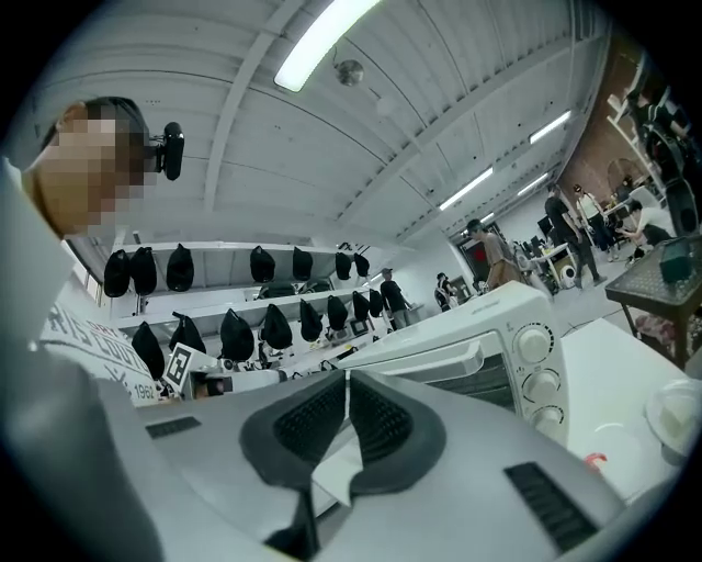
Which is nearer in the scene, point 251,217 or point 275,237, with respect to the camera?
point 251,217

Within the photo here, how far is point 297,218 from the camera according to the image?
2.25m

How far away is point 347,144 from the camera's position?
1.52 meters

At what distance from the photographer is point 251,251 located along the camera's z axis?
40.04 inches

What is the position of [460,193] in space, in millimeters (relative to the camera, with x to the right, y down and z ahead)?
(1925, -1624, 2379)

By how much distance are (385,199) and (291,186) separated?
160.1 cm

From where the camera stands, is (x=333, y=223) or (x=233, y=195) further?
(x=333, y=223)

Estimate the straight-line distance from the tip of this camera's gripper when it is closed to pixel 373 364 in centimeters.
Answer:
24.3

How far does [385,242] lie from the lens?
3.68 metres

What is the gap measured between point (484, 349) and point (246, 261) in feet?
4.37

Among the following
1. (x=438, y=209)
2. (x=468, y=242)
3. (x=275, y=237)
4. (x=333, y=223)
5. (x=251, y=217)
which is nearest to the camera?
(x=251, y=217)

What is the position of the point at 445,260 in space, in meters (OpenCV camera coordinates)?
(2.560, -0.676, 4.068)

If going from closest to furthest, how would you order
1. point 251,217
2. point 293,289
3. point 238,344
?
point 238,344 → point 293,289 → point 251,217

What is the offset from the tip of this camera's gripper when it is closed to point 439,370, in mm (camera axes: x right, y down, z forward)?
(115, 51, 69)

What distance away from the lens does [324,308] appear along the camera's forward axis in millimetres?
1410

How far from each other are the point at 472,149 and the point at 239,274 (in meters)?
3.76

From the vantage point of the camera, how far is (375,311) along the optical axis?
1.47 meters

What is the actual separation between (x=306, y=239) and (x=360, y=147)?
1520 millimetres

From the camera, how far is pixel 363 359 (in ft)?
1.10

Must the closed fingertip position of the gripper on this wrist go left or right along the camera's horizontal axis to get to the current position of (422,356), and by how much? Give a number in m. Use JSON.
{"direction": "right", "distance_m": 0.122}

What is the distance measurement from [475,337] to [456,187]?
158.34 inches

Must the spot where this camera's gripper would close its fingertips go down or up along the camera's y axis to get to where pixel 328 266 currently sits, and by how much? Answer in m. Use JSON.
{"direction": "up", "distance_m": 0.259}

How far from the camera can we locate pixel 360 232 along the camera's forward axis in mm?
3129

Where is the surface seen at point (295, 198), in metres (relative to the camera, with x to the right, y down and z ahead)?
(-0.729, -1.157, 1.970)

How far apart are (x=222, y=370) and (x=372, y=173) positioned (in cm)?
255.4

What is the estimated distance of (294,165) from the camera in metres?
1.54

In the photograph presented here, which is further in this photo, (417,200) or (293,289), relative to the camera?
(417,200)
